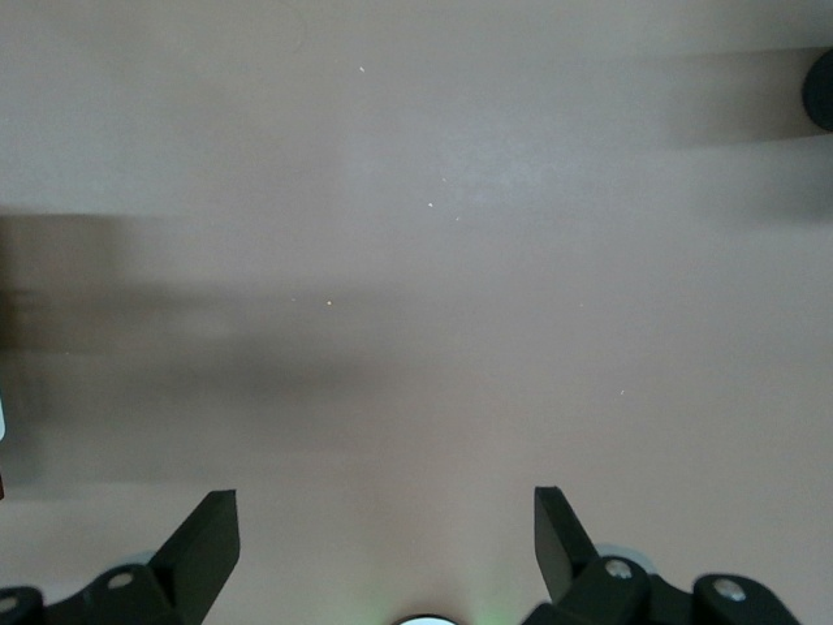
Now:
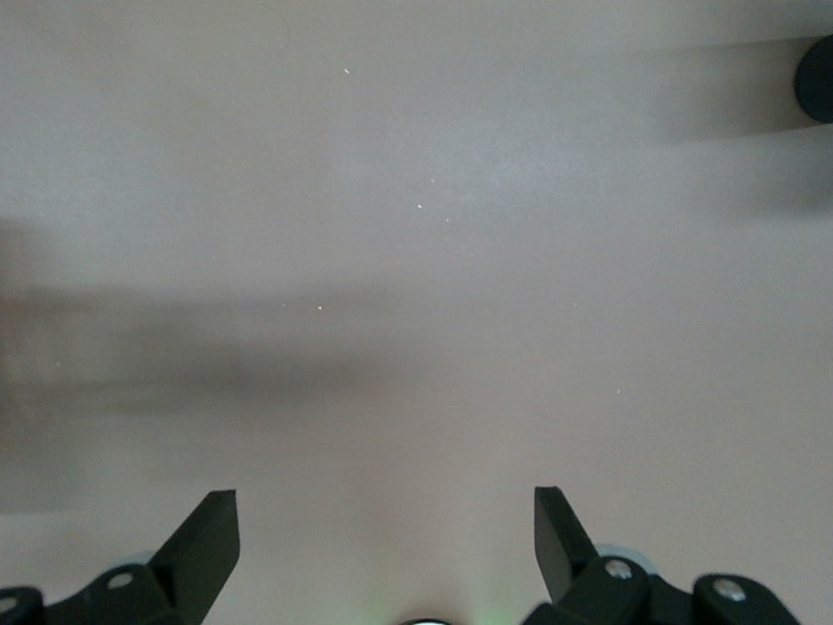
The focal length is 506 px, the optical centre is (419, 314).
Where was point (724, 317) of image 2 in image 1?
[728, 321]
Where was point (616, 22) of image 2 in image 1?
[628, 28]
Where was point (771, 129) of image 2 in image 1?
[778, 137]
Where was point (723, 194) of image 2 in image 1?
[730, 200]
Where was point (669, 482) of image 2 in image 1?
[671, 484]
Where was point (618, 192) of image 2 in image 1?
[627, 195]
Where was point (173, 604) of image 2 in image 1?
on the gripper
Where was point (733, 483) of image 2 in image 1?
[734, 487]
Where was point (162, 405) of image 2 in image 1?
[168, 397]
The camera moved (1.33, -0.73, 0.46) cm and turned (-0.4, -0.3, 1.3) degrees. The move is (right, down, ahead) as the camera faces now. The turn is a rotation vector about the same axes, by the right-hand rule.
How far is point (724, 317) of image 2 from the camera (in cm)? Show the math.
Same point in image 1: (728, 321)
Lens distortion: small
With the camera's turn undone = (728, 321) rotated by (0.4, 0.3, -1.3) degrees = (732, 310)
Parallax in x = 732 − 724 = 8 px, too small to triangulate
Depth by eye ≈ 62.5 cm
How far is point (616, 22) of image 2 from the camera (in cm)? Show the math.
Same point in image 1: (628, 28)
Lens distortion: small
With the camera's turn undone = (628, 28) rotated by (0.4, 0.3, -1.3) degrees = (625, 18)
Parallax in x = 625 − 616 = 9 px, too small to triangulate
Depth by eye ≈ 56.2 cm
